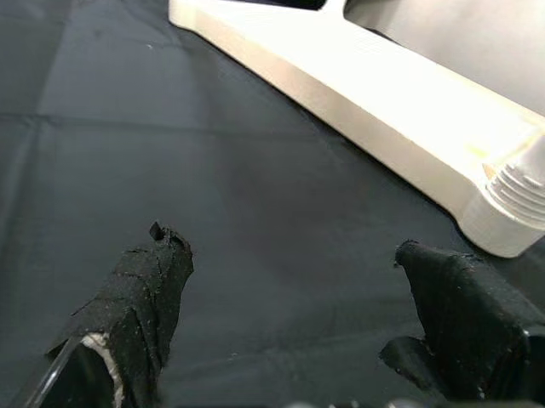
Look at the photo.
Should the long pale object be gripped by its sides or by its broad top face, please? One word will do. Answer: Sides
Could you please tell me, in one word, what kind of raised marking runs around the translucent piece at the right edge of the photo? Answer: Ridges
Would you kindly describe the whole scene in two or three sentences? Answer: Two dark, rough-surfaced gripper fingers reach in from the bottom corners over a dark, creased covering. A long pale object with rounded ends lies diagonally across the upper right, with a translucent ridged piece at its right end. Part of a smooth greyish surface is visible behind it.
Which one is more distant from the lens: the point at 512,226 or the spot at 490,278? Answer: point at 512,226
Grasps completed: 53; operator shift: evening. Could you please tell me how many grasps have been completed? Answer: 53 grasps
